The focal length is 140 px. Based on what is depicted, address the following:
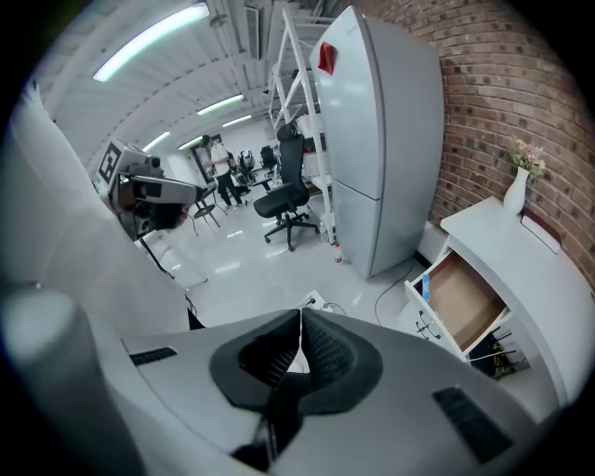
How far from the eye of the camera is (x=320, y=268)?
1.356 metres

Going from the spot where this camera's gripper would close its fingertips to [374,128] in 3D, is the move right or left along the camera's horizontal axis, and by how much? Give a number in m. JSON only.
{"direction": "right", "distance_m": 0.311}

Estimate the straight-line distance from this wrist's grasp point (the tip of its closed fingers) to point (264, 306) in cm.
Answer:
121.5

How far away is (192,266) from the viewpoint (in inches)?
55.36

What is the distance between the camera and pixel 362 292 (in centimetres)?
106.7

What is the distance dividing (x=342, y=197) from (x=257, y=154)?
19.239ft

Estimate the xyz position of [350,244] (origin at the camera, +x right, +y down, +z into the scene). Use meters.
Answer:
(0.437, 0.024, 1.173)

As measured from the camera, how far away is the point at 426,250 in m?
1.023

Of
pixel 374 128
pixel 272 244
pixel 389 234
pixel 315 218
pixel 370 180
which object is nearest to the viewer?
pixel 374 128

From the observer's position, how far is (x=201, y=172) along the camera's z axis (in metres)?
5.295

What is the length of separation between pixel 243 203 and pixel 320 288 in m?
3.052

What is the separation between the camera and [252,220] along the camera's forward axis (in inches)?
98.90

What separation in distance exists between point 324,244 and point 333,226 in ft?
0.809

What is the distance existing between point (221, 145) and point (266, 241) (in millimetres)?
2328

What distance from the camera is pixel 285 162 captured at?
1534 mm

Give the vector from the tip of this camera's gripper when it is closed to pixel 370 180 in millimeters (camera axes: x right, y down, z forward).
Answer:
(359, -361, 523)

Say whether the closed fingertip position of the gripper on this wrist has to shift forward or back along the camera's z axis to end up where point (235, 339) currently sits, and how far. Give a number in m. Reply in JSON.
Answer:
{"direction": "back", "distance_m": 0.046}

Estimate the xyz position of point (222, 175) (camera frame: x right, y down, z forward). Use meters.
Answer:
(-1.673, -1.448, 2.649)

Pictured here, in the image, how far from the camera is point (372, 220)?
2.442 feet

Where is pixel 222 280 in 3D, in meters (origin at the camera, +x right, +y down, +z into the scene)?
(-0.917, 0.451, 1.515)

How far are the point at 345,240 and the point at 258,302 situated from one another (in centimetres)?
98.1

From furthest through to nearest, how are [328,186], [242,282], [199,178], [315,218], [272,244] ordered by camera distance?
[199,178] > [315,218] > [272,244] > [242,282] > [328,186]

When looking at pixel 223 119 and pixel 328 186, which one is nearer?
pixel 328 186

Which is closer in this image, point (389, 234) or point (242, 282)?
point (389, 234)

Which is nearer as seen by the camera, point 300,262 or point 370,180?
point 370,180

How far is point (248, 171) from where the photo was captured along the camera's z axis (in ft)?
17.430

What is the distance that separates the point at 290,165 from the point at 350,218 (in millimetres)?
958
